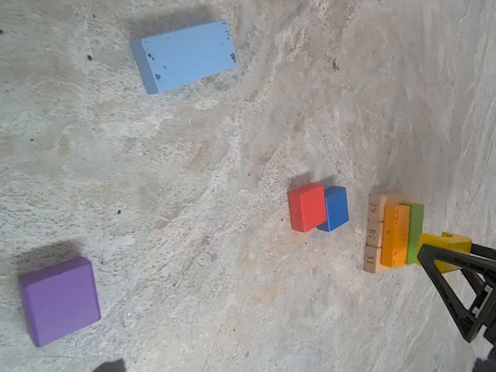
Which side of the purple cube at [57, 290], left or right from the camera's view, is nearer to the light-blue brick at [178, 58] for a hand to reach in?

right

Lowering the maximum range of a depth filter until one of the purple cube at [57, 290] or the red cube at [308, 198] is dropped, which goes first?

the red cube

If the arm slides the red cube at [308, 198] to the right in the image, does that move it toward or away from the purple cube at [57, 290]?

away from

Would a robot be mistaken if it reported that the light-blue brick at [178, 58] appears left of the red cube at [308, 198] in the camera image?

no

